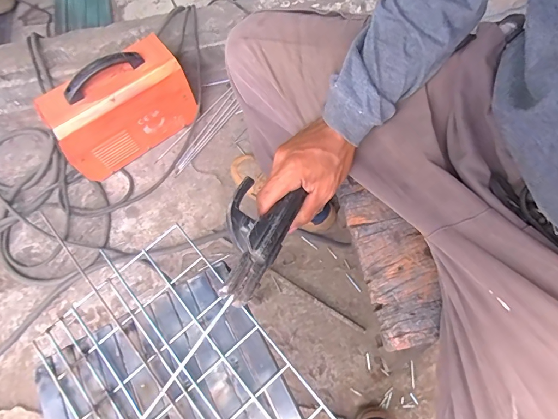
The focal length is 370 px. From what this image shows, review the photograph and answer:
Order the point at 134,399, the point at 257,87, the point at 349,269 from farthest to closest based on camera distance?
1. the point at 349,269
2. the point at 257,87
3. the point at 134,399

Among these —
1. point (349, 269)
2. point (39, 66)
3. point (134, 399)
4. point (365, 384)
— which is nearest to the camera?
point (134, 399)

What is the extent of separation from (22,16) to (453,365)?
1.98 metres

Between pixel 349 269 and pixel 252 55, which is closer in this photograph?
pixel 252 55

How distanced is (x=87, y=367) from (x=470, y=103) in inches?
20.30

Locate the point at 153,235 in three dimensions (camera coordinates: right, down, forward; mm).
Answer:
(-305, 62, 906)

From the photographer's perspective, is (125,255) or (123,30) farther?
(123,30)

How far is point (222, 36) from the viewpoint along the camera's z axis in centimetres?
98.9

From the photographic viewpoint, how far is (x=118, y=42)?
3.269 ft

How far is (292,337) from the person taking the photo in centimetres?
81.6

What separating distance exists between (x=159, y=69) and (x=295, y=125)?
50.2 cm

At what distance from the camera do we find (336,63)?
1.415ft

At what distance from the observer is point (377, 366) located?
784 millimetres

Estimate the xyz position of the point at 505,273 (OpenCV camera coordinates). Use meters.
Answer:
(0.211, 0.059, 0.342)

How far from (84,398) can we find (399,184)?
1.419ft

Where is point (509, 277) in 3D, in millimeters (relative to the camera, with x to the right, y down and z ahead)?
(214, 63, 339)

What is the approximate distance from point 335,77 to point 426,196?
0.16 m

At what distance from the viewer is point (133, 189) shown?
0.95 metres

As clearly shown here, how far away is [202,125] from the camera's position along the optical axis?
100.6 cm

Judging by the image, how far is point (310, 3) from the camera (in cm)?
101.2

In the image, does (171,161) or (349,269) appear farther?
(171,161)

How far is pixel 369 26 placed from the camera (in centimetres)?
38.6

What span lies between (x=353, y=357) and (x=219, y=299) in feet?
1.51
